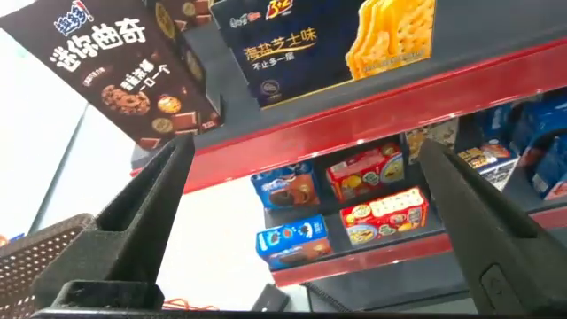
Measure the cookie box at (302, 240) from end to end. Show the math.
Physical span ≈ 12.9 cm
Edges: (258, 253), (327, 234)
Apparent span = sqrt((327 - 258)^2 + (253 - 234)^2) = 72 px
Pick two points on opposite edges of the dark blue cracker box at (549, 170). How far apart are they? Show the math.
Physical span ≈ 8.7 cm
Edges: (549, 148), (549, 199)
Apparent span = 199 - 148 = 51 px
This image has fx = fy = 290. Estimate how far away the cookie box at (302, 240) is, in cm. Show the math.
Distance from the camera = focal length * physical span / apparent span = 290 * 12.9 / 72 = 52.0 cm
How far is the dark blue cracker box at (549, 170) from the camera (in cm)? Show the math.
Distance from the camera = focal length * physical span / apparent span = 290 * 8.7 / 51 = 49.5 cm
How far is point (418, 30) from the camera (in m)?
0.221
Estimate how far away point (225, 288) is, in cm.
108.0
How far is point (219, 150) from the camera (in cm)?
26.1
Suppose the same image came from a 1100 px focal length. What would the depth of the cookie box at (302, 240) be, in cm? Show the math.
Distance from the camera = focal length * physical span / apparent span = 1100 * 12.9 / 72 = 197.1 cm
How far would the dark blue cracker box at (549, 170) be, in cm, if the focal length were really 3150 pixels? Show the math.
Distance from the camera = focal length * physical span / apparent span = 3150 * 8.7 / 51 = 537.4 cm
